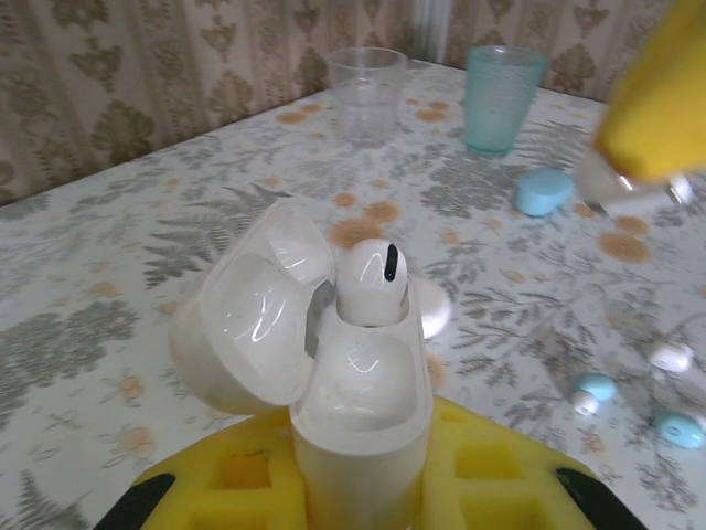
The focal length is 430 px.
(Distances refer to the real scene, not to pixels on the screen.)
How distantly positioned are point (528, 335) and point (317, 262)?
0.228m

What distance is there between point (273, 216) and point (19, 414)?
24.0 cm

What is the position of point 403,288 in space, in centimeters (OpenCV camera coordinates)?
(1.0, 0.5, 9.0)

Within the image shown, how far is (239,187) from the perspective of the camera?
1.379ft

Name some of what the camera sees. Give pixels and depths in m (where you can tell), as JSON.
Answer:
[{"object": "light-blue pebble", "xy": [543, 191], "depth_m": 0.371}, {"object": "charging case", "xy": [365, 409], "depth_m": 0.062}, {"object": "clear cup", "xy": [367, 94]}, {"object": "teal cup", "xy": [502, 98], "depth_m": 0.429}]

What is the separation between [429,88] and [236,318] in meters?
0.660

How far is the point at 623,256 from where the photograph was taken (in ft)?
1.124

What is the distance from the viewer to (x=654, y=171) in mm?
102

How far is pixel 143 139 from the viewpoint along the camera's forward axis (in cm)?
47.8

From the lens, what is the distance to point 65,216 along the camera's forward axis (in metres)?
0.378

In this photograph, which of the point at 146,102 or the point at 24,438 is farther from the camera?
the point at 146,102

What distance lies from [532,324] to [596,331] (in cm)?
4.1

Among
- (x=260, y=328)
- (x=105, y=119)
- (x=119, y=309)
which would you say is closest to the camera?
(x=260, y=328)

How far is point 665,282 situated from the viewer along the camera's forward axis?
320 mm

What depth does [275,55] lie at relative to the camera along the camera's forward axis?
0.566 meters

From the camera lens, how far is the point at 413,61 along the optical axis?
0.763 meters

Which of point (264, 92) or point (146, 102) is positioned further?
point (264, 92)

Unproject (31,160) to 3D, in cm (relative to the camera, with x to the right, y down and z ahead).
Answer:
(-31.0, -10.0, 40.5)
